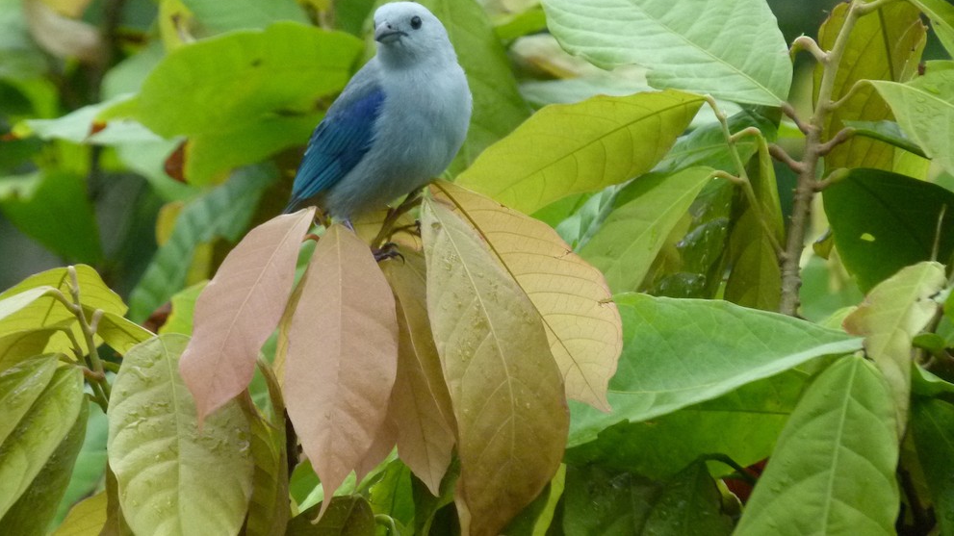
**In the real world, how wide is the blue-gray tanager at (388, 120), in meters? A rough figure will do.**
Somewhere near 0.07 m.

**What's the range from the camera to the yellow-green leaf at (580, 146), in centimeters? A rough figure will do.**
I'd estimate 89 cm.

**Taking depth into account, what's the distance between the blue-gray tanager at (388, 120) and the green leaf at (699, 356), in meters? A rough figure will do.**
approx 0.26 m

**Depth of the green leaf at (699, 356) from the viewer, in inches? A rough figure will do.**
Looks like 31 in.

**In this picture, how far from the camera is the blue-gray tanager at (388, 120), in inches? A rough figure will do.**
It's 39 in away.

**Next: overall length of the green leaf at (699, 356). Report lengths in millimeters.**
Somewhere around 125 mm.

